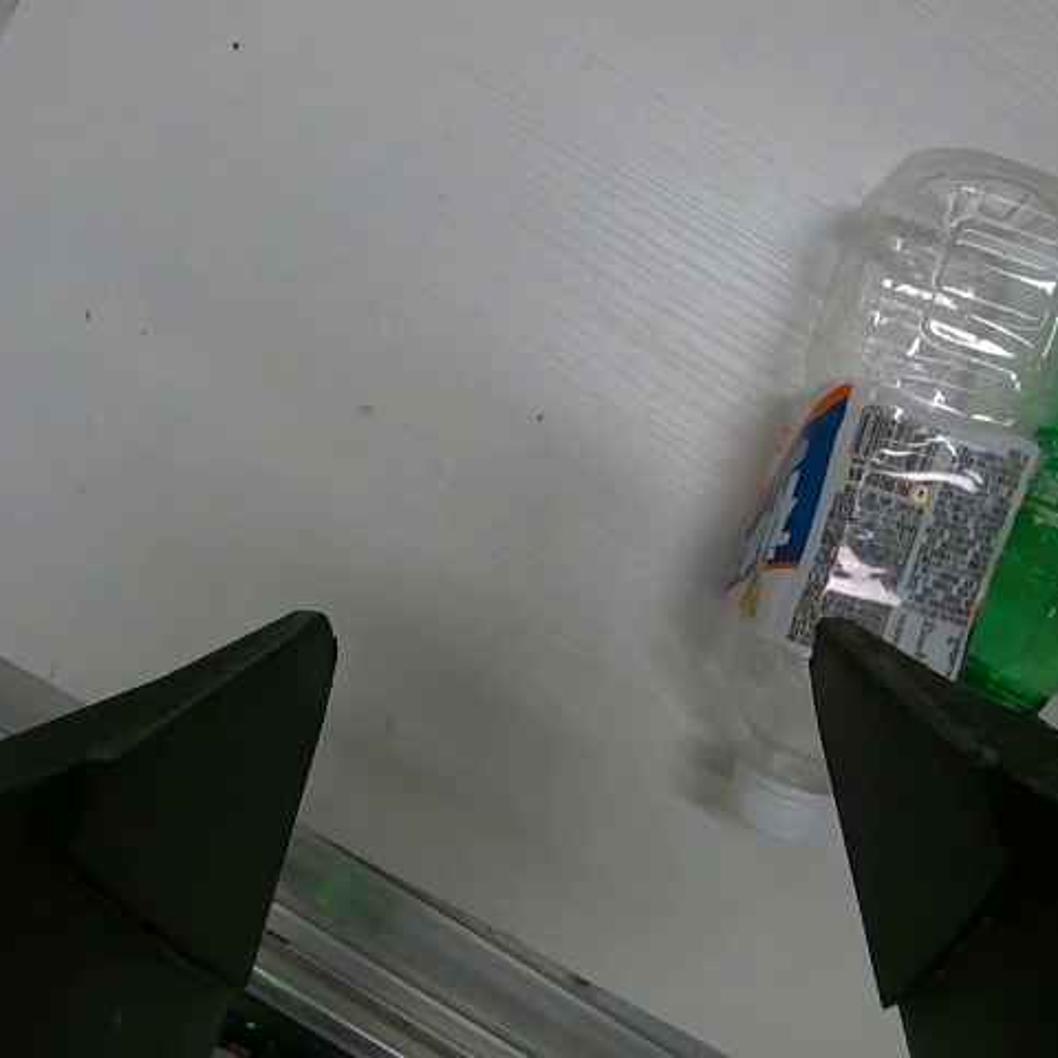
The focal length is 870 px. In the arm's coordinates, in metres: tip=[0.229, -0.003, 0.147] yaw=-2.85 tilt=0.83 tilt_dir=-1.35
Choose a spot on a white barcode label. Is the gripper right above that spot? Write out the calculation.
White barcode label: at (915, 501)
Spot straight below the gripper: (553, 562)
Gap right in the picture ≈ 0.093 m
Gap up in the picture ≈ 0.021 m
Picture right, in the arm's axes = (cos(yaw), sin(yaw)) = (cos(-2.85), sin(-2.85)) = (-0.958, -0.287)
Picture up, in the arm's axes = (-sin(yaw), cos(yaw)) = (0.287, -0.958)
Move = gap right × picture right + gap up × picture up = 0.093 × (-0.958, -0.287) + 0.021 × (0.287, -0.958) = (-0.083, -0.047) m
New position = tip + move = (0.229, -0.003) + (-0.083, -0.047) = (0.146, -0.050) m
Length of the move = √((-0.083)² + (-0.047)²) = 0.095 m
Lined up (within 0.02 m)? 0.095 ≥ 0.02, so no
